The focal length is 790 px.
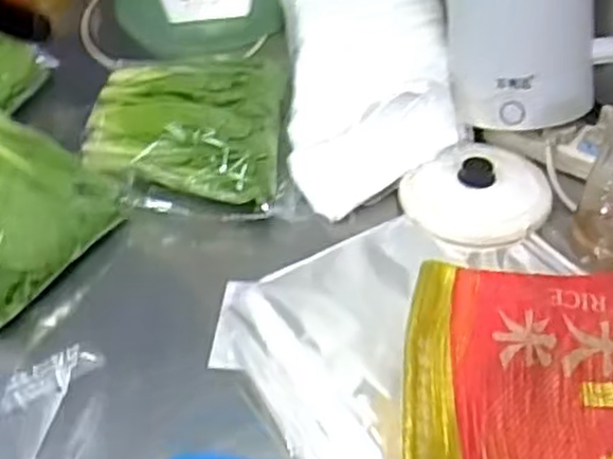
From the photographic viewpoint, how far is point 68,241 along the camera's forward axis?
28.73 inches

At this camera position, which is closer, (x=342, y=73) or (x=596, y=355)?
(x=596, y=355)

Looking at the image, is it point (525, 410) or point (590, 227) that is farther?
point (590, 227)

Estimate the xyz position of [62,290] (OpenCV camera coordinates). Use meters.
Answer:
(-0.230, 0.058, 0.760)

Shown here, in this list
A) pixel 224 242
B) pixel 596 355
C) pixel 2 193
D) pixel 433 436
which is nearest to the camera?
pixel 433 436

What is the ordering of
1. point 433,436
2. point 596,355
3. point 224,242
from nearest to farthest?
point 433,436 → point 596,355 → point 224,242

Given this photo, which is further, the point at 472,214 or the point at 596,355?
the point at 472,214

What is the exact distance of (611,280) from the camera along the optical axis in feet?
2.197

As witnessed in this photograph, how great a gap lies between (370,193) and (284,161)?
0.300 feet

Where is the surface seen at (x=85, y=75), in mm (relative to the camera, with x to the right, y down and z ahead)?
(-298, -207, 1081)

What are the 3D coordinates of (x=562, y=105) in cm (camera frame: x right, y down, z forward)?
(26.4, -12.8, 80.6)

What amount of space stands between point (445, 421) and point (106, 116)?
0.453 metres

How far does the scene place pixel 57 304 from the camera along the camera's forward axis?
74.9 cm

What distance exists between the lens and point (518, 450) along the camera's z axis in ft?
1.963

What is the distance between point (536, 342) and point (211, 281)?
0.980 feet

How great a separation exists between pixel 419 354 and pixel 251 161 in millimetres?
263

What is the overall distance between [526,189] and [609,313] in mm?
166

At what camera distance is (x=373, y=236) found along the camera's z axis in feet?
2.444

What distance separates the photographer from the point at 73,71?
108.1cm

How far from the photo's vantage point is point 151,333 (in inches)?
28.20

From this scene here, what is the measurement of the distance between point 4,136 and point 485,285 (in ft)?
1.543

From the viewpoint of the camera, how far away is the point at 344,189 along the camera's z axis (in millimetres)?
779

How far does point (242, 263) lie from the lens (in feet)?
2.512
